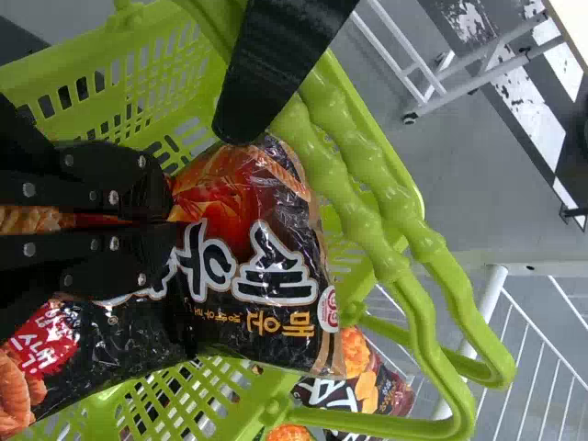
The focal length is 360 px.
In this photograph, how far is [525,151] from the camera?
8.285ft

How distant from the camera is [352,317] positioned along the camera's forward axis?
0.893 ft

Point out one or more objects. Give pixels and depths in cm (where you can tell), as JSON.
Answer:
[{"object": "handle", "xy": [390, 200], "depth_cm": 11.9}, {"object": "basket", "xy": [119, 69]}]

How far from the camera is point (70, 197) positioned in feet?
0.35

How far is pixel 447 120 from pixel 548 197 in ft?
3.58

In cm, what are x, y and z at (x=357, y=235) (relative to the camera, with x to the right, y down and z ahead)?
(1.9, 0.5, 11.4)

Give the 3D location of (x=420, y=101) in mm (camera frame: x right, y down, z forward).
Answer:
(624, -599, 1841)

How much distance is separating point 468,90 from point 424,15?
0.82 m

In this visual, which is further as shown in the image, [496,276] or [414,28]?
[414,28]

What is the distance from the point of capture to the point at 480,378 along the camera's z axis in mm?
162

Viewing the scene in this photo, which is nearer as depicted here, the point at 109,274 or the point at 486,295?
the point at 109,274

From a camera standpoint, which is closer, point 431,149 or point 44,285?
point 44,285

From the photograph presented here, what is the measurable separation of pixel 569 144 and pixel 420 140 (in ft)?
5.95

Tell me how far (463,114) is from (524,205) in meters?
0.74

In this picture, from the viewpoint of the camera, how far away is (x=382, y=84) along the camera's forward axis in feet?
6.07

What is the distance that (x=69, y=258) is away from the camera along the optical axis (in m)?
0.11

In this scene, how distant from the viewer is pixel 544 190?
252.8 cm

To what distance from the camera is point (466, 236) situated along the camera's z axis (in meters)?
1.98
